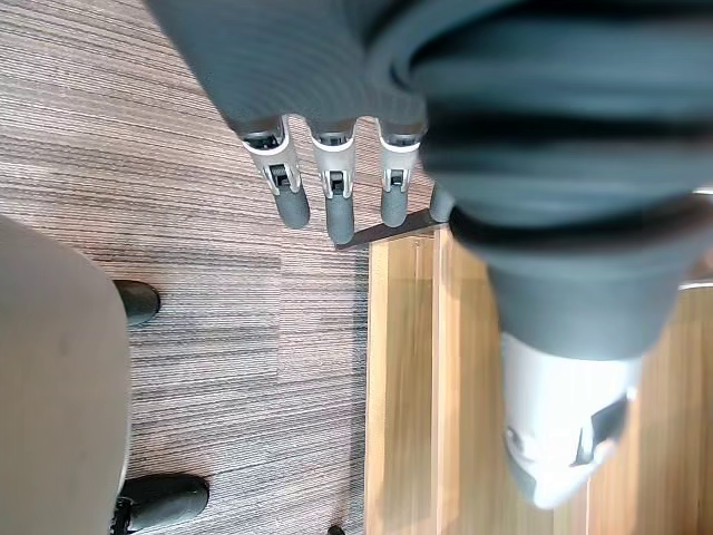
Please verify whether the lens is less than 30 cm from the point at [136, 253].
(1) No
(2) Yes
(1) No
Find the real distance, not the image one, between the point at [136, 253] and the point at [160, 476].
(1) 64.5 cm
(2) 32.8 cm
(2) 32.8 cm
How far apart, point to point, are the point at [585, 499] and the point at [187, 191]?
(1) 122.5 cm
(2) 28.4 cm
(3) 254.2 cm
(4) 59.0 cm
(4) 59.0 cm
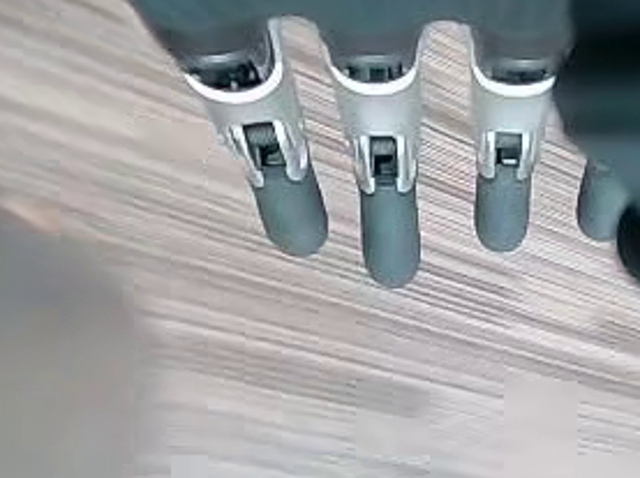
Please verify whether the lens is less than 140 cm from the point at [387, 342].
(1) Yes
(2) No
(1) Yes
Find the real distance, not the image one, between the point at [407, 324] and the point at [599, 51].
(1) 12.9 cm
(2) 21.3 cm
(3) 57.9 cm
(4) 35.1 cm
(3) 57.9 cm
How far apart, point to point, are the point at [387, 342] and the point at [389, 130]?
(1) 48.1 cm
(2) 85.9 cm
(1) 48.1 cm
